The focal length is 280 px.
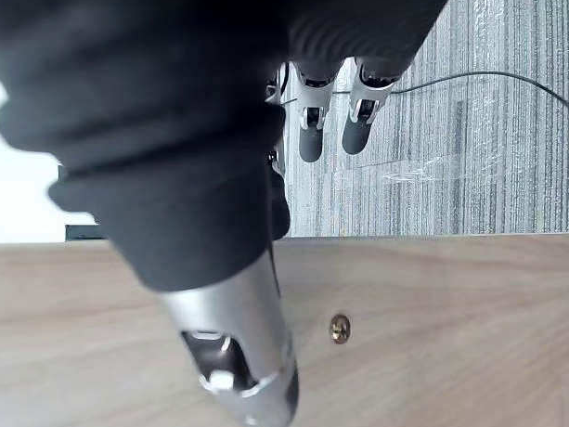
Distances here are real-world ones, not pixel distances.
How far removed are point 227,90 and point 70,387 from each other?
82 millimetres

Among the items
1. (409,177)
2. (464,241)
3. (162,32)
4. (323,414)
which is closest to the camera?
(162,32)

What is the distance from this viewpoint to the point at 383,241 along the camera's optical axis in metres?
0.123

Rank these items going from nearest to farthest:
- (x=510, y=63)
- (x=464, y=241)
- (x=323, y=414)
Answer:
(x=323, y=414), (x=464, y=241), (x=510, y=63)

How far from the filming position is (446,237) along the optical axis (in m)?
0.150

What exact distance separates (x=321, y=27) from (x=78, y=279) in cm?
8.6

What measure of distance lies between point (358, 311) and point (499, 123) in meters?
0.691

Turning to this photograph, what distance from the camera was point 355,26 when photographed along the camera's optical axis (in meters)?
0.067

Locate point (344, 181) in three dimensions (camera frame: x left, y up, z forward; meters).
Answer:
(-0.196, 0.104, 0.926)

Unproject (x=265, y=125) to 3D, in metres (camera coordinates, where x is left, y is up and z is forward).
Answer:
(0.004, 0.017, 0.055)

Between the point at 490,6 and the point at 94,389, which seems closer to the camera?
the point at 94,389

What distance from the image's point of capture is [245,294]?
6.1 cm

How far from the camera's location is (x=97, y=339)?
0.073 metres

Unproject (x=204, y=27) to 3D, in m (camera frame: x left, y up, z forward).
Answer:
(0.013, 0.029, 0.045)

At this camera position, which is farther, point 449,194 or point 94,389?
point 449,194

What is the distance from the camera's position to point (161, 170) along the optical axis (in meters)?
0.047

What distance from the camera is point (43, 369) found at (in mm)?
60

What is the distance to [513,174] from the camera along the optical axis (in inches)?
22.93

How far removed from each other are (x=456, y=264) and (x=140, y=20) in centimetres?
16.7

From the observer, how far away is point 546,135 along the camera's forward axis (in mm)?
544

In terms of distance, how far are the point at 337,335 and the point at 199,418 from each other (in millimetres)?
52

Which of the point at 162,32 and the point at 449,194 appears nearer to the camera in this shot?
the point at 162,32

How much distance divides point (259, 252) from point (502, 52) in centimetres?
79.2
